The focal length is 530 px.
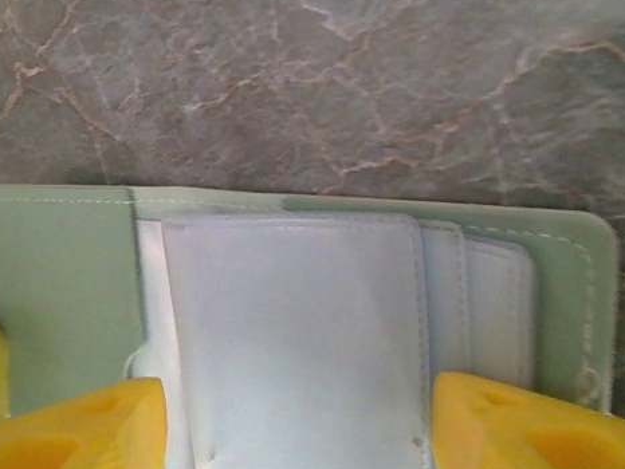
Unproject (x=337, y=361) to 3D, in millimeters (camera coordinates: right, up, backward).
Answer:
(5, -24, -102)

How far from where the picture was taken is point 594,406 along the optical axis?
88 mm

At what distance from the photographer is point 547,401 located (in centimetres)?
8.0

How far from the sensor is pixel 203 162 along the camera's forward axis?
11.8 centimetres

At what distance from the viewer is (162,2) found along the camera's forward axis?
0.371 feet

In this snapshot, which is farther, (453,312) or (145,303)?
(145,303)

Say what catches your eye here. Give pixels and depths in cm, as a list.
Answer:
- pale credit card (290, 339): 10.5 cm

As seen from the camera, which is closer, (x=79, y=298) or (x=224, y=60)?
(x=224, y=60)

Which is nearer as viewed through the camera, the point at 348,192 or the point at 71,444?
the point at 71,444

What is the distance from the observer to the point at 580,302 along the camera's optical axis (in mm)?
85

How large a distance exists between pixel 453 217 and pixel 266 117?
0.043 metres

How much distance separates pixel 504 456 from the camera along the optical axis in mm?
67

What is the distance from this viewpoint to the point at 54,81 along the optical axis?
138 millimetres

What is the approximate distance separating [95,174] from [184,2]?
0.054m

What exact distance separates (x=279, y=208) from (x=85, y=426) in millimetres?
54

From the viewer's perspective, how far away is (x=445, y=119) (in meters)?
0.089

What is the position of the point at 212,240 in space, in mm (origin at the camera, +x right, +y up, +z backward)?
(-21, -1, -107)

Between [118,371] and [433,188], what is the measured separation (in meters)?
0.095
